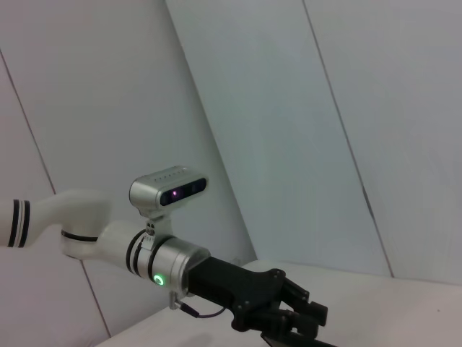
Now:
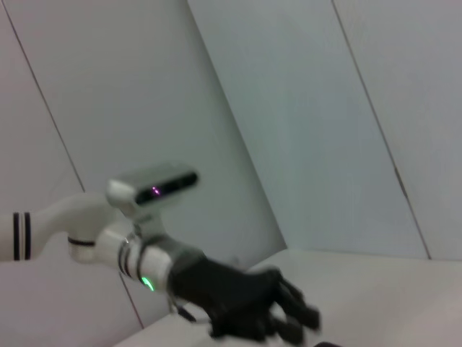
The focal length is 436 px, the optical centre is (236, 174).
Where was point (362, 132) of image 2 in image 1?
[334, 153]
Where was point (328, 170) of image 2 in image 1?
[301, 186]
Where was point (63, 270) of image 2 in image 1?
[31, 274]
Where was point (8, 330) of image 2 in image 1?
out of view
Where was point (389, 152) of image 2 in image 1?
[359, 173]
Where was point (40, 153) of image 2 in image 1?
[13, 155]
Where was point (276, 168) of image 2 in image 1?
[251, 180]
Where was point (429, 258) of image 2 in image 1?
[392, 276]
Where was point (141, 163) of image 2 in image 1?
[116, 169]
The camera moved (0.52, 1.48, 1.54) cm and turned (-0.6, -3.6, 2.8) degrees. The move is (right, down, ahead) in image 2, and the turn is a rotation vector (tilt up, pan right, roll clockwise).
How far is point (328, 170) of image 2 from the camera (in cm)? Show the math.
Same point in image 1: (301, 186)
Lens distortion: small
With the camera's turn undone = (301, 186) rotated by (0.6, 3.6, -2.8) degrees = (330, 178)
Shift in y = 178 - 170 = 8 px, too small to triangulate
Depth ≈ 81.5 cm
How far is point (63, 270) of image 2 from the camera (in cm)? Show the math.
Same point in image 1: (31, 274)
Lens distortion: small
With the camera's turn undone = (31, 274) rotated by (0.6, 3.6, -2.8) degrees = (69, 276)
Shift in x = 69 - 63 = 6 px, too small to triangulate
Depth ≈ 88.3 cm
